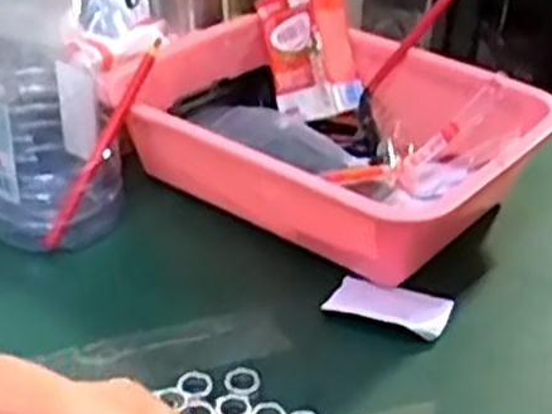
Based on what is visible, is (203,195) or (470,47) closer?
(203,195)

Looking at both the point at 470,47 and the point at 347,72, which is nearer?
the point at 347,72

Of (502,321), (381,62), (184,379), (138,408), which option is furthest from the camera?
(381,62)

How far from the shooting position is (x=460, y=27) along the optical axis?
1.793 m

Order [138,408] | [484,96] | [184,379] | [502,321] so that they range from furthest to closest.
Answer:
[484,96]
[502,321]
[184,379]
[138,408]

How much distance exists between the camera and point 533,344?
1.838ft

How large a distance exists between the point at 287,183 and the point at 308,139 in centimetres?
10.3

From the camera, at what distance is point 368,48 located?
74.6 cm

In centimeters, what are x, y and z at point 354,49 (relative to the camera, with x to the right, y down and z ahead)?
(6.4, -12.7, 74.5)

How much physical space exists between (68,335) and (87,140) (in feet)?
0.498

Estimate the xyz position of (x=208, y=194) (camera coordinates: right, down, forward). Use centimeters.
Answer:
(-4.9, -0.9, 66.5)

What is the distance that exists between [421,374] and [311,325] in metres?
0.074

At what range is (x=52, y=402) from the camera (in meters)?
0.258

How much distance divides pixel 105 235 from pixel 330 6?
252 millimetres

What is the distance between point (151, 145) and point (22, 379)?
1.400 feet

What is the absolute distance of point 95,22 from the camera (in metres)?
0.827

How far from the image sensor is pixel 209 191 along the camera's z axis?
0.665 meters

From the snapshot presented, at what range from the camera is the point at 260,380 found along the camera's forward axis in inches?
20.63

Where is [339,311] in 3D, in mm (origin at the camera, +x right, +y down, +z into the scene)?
(40, 65, 567)

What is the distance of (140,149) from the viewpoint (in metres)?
0.697

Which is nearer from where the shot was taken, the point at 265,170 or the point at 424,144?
the point at 265,170

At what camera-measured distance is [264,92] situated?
769 mm

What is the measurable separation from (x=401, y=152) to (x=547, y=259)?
13.8cm
